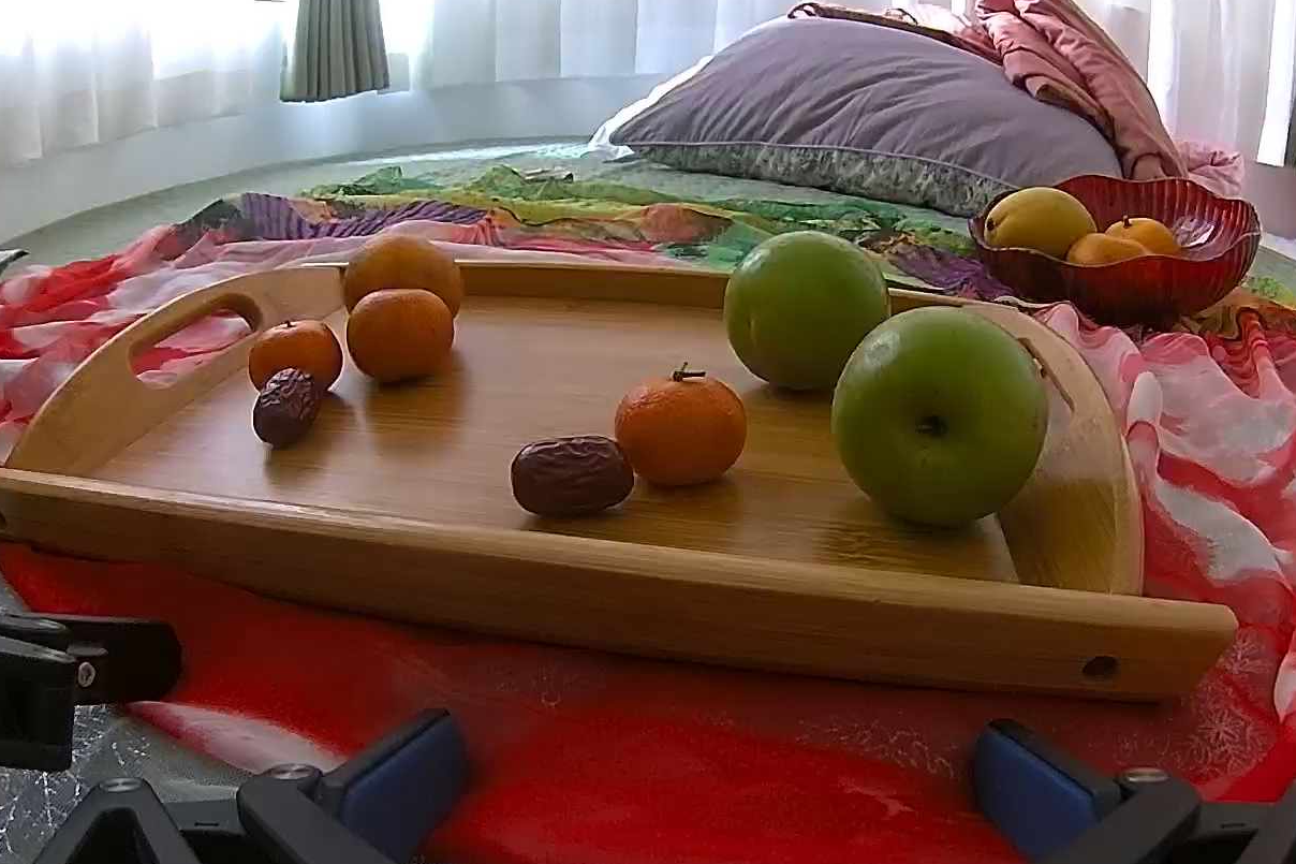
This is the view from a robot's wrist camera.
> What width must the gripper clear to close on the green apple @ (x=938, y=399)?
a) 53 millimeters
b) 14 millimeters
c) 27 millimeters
a
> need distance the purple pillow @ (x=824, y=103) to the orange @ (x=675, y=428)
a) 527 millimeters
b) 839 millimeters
b
